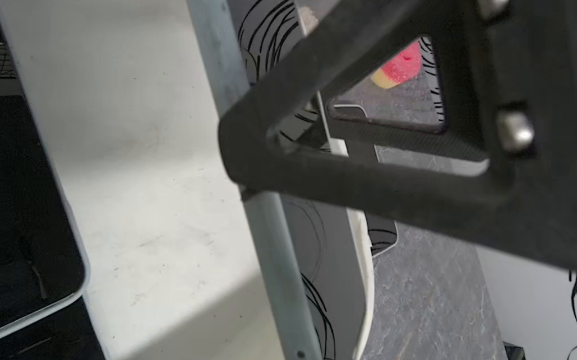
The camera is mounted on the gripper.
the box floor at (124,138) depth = 23.0 cm
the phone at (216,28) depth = 10.0 cm
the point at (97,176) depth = 21.5 cm
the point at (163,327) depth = 22.6 cm
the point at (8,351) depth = 15.6 cm
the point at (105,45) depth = 23.2 cm
